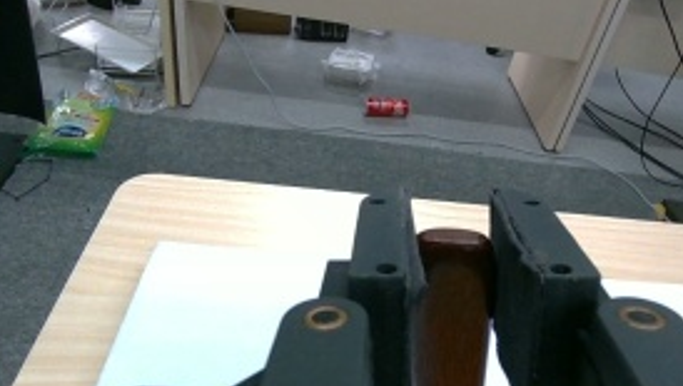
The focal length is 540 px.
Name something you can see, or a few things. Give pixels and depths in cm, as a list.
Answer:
- spoon handle (452, 354): 9.6 cm

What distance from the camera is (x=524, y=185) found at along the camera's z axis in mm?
1591

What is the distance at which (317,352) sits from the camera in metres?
0.063

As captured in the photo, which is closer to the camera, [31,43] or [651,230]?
[651,230]

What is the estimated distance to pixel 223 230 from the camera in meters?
0.373

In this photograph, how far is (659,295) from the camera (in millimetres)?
337

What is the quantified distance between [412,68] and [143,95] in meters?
0.991

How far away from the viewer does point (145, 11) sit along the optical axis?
1.980 meters

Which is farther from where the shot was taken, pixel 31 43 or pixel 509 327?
pixel 31 43

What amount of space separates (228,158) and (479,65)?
4.021 ft

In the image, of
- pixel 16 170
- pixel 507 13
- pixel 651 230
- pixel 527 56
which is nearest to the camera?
pixel 651 230

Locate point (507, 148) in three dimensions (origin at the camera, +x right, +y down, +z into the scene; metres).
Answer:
(0.551, -0.149, 1.743)

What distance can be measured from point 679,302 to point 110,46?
1792mm

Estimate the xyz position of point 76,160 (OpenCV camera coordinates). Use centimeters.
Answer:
(-65.1, -8.0, 142.0)

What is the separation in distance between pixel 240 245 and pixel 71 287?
9.7cm

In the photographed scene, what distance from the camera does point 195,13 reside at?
5.323 ft

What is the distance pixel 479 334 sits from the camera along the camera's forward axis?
0.095 m

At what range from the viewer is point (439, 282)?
95 mm
